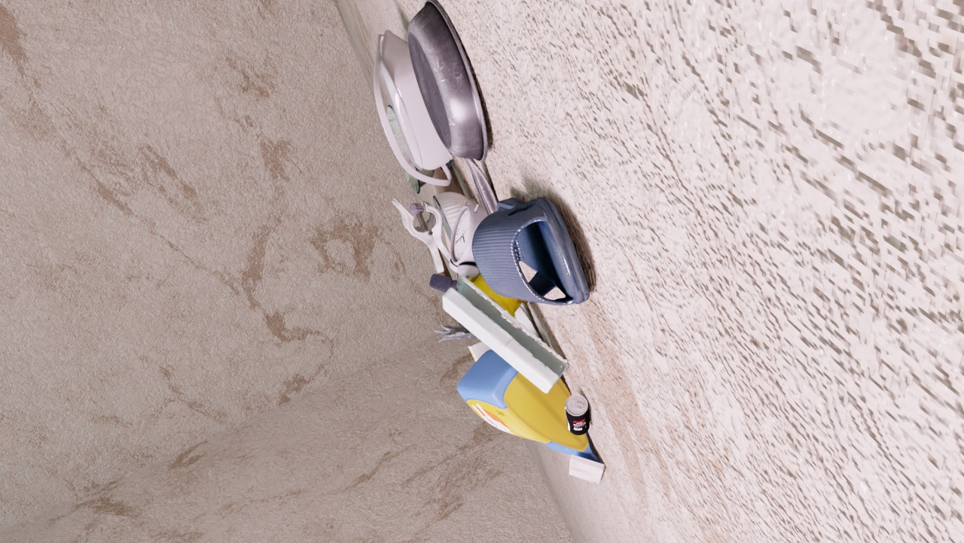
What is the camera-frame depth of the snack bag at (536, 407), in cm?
108.1
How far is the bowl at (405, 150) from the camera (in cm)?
119.5
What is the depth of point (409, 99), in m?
1.00
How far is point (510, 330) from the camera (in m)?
0.94
